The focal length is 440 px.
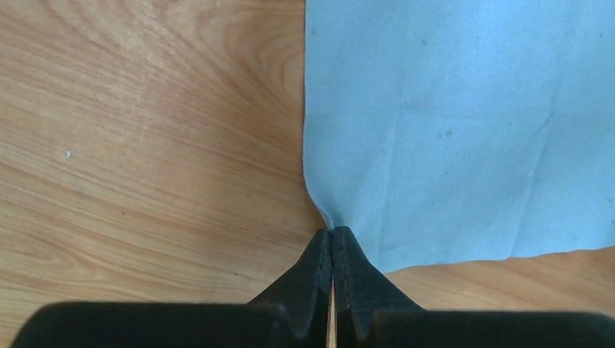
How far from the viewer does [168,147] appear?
13.4 cm

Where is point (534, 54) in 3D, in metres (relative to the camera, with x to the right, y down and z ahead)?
(0.073, -0.039, 0.137)

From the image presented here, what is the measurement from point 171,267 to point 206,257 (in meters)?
0.012

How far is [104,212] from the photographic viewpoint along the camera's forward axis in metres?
0.140

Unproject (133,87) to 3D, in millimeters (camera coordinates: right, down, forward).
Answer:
(-48, -24, 126)

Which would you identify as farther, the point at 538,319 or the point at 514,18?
the point at 514,18

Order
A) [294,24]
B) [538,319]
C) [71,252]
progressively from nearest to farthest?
[538,319]
[294,24]
[71,252]

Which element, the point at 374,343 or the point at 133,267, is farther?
the point at 133,267

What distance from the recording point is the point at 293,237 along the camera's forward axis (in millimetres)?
153

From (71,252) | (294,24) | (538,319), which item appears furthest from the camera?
(71,252)

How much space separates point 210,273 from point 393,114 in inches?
3.25

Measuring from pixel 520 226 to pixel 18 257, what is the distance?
174 millimetres

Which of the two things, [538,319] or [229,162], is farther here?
[229,162]

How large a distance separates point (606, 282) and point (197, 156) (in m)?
0.181

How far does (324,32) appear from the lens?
12.6cm

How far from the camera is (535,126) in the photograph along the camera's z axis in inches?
5.81

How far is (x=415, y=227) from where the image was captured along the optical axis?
0.518 feet

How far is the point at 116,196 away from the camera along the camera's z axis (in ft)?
0.454

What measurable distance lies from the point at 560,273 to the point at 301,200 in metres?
0.118

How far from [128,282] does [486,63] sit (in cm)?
13.8

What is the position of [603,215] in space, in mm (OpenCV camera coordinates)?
(119, 16, 167)

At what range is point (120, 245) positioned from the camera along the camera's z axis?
0.477ft

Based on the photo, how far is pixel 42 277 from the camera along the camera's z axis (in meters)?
0.146
